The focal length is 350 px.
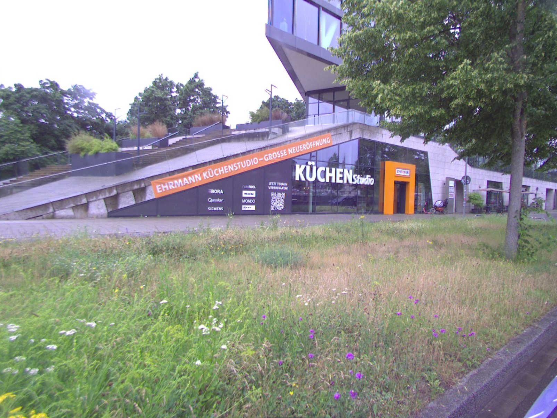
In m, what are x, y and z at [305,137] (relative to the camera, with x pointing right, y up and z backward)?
(1.72, 4.32, -21.52)

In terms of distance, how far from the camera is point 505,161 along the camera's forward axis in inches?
666

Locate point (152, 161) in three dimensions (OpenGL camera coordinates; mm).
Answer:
(-7172, 2598, -19906)

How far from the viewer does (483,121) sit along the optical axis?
24.4ft

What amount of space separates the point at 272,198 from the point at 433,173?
736 inches

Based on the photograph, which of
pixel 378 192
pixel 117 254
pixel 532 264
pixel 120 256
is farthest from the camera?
pixel 378 192

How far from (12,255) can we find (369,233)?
29.1 feet

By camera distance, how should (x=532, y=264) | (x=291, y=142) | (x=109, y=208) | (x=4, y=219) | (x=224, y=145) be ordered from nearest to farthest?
(x=532, y=264)
(x=4, y=219)
(x=109, y=208)
(x=291, y=142)
(x=224, y=145)

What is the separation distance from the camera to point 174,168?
17.0 meters

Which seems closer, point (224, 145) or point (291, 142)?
point (291, 142)

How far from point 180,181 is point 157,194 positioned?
1290 mm

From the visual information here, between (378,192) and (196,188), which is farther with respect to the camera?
(378,192)

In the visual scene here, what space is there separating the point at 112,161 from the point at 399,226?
12.6 metres

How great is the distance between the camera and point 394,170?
26.8 meters

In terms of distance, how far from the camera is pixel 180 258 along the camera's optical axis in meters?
6.15

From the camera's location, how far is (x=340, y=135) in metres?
23.2

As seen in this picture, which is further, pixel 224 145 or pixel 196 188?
pixel 224 145

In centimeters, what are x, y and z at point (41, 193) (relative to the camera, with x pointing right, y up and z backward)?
(-960, 62, -1433)

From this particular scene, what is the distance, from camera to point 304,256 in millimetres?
6588

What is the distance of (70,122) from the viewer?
1498 inches

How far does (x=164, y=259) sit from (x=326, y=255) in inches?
125

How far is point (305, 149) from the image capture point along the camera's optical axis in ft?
70.7

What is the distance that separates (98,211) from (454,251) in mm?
13890
